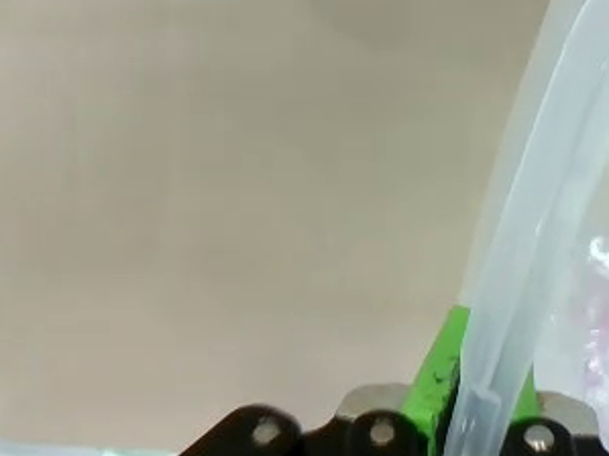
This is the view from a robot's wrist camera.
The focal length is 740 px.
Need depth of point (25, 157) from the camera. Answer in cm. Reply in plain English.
The depth of point (25, 157) is 34.1 cm.

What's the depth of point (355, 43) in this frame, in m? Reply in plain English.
The camera is separated from point (355, 43) by 0.315 m.

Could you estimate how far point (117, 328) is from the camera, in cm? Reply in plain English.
In this image, the depth of point (117, 328) is roughly 38.7 cm.

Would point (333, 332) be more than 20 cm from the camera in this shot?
yes

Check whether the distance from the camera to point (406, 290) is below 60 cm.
yes

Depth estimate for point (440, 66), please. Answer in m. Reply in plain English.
From the viewpoint of this photo, point (440, 66) is 0.319 m away.

